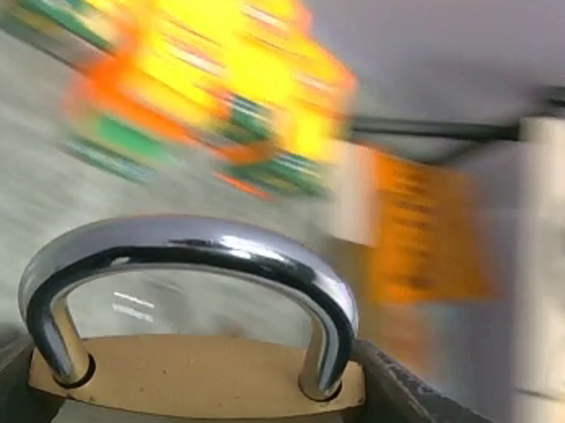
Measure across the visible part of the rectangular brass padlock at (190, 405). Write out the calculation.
Physical size ≈ 5.8 cm
Edge pixels: (63, 402), (356, 409)
Size in the image = √((356 − 63)² + (409 − 402)²) = 293 px
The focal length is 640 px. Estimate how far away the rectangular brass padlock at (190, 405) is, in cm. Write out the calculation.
Distance from the camera = focal length × physical size ÷ size in the image = 640 × 5.8 ÷ 293 = 12.7 cm
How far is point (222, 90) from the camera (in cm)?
44.0
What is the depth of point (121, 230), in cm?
9.1
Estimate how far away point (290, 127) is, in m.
0.498
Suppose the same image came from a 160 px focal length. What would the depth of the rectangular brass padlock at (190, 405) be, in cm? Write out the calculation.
Distance from the camera = focal length × physical size ÷ size in the image = 160 × 5.8 ÷ 293 = 3.2 cm
